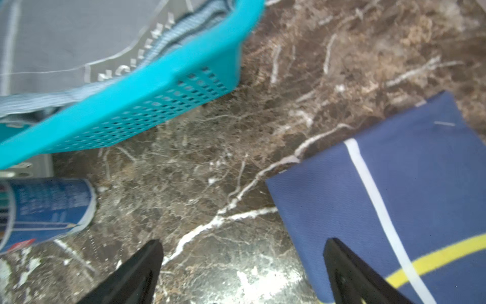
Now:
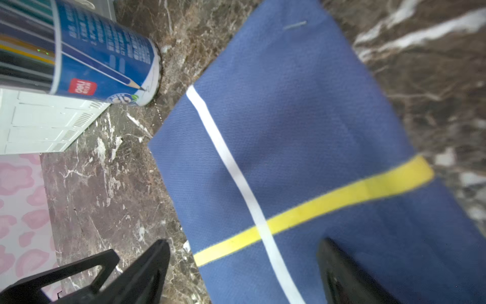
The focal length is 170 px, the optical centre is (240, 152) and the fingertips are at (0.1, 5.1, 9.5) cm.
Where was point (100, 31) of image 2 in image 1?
[47, 198]
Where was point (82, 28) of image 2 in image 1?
[32, 204]
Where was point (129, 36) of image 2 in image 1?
[71, 190]
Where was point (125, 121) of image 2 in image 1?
[48, 244]
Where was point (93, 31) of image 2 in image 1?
[41, 202]
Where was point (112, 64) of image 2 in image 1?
[54, 219]
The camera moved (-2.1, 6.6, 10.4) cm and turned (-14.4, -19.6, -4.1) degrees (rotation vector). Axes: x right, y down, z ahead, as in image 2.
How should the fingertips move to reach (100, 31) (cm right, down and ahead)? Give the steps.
In image 1: (47, 198)
Lens distortion: small, but non-square pixels can throw off triangulation
Depth by eye ≈ 12.9 cm
Right of the camera ≈ -10.7 cm
Down from the camera ≈ -8.6 cm
Offset = (right, down, depth) - fingertips = (-10.7, -8.6, 12.9) - (0.1, 5.1, 9.5) = (-10.8, -13.7, 3.4) cm
Is that point where the fingertips would close? no
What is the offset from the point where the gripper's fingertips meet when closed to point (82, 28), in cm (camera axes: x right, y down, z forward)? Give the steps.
In image 1: (32, 204)
Lens distortion: small, but non-square pixels can throw off triangulation
Depth by eye ≈ 12.0 cm
Right of the camera ≈ -11.2 cm
Down from the camera ≈ -8.2 cm
Offset = (right, down, depth) - fingertips = (-11.2, -8.2, 12.0) - (0.1, 5.1, 9.5) = (-11.3, -13.3, 2.5) cm
Is that point where the fingertips would close? no
